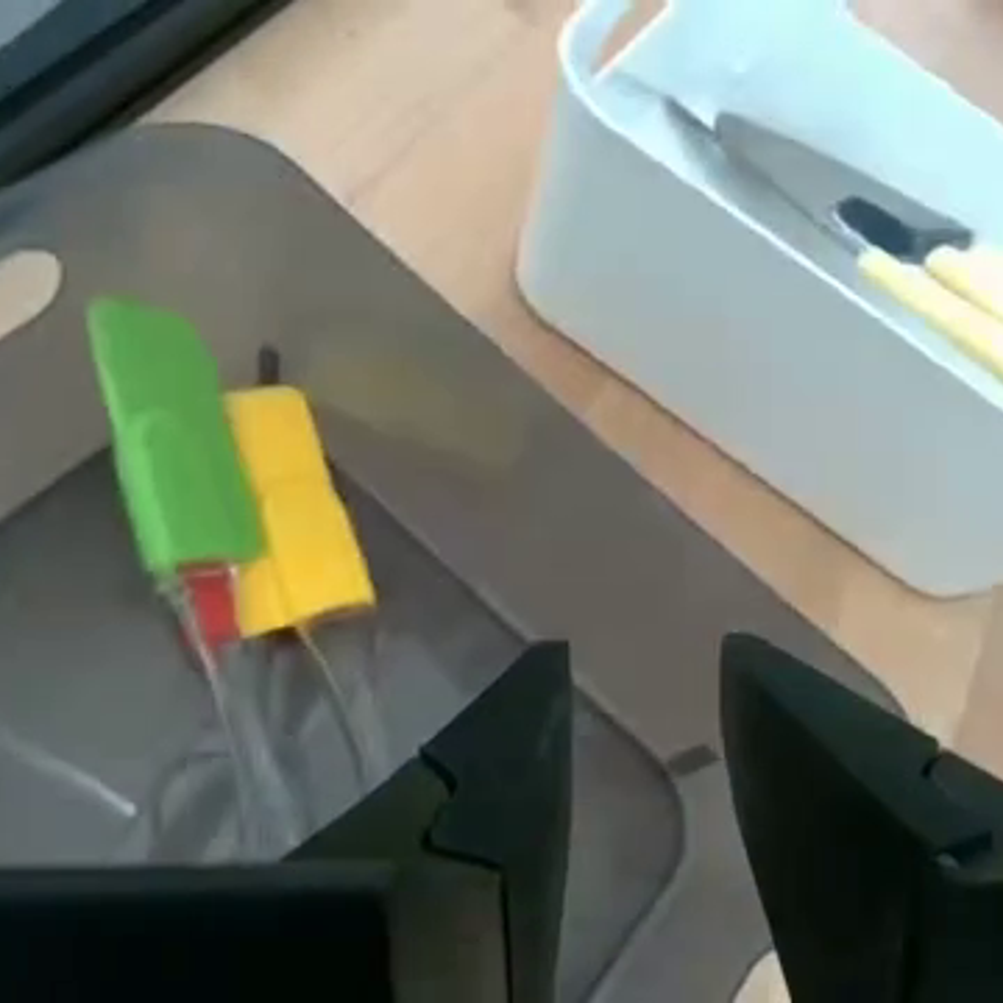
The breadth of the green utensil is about 23 millimetres.
